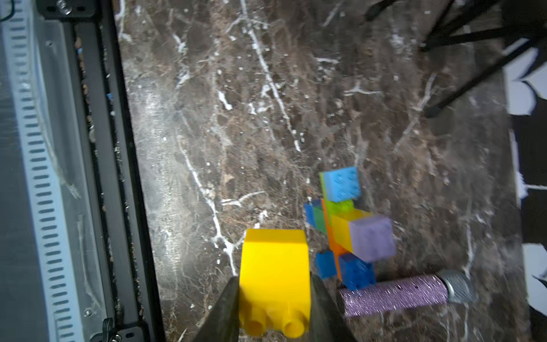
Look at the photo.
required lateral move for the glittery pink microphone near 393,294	right
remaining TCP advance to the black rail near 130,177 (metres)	0.187
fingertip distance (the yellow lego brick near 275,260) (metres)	0.016
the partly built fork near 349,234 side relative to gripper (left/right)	right
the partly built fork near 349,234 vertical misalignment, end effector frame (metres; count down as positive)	+0.047
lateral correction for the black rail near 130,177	left
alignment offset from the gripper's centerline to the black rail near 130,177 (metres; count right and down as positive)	-0.209, +0.040
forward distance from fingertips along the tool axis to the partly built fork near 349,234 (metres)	0.086
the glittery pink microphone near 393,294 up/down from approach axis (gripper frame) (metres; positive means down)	+0.215
